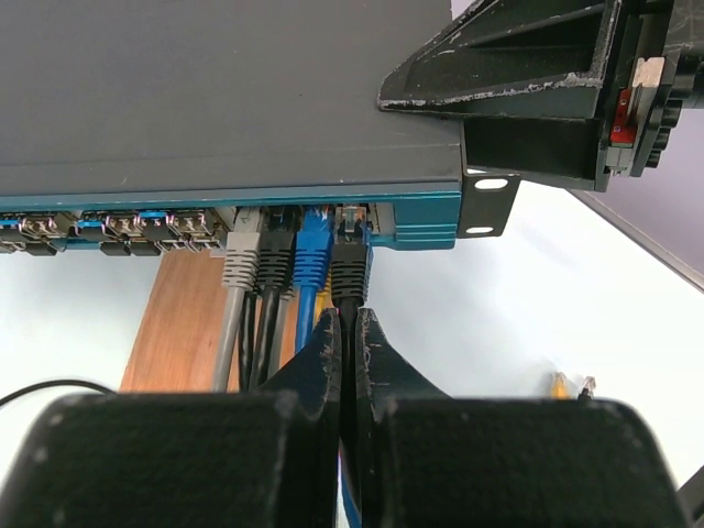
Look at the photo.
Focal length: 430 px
Query: please estimate depth for the switch at (x=220, y=88)
Answer in millimeters.
Result: 190
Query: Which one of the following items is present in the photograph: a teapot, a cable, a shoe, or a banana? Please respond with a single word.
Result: Cable
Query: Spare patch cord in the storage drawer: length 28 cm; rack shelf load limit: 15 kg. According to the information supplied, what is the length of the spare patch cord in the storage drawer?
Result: The spare patch cord in the storage drawer is 28 cm long.
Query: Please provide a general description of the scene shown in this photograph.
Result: A dark gripper holds a black cable whose connector is at a port of a grey and teal network device. Gray, black and blue cables are plugged in beside it, while several ports to the left are empty. A white surface and a brown, wood-like strip are visible in the background.
Query: Do you think the spot at (x=208, y=85) or the black plug at (x=350, y=270) is closer to the camera?
Result: black plug at (x=350, y=270)
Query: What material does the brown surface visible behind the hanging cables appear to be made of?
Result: The brown surface appears to be made of wood.
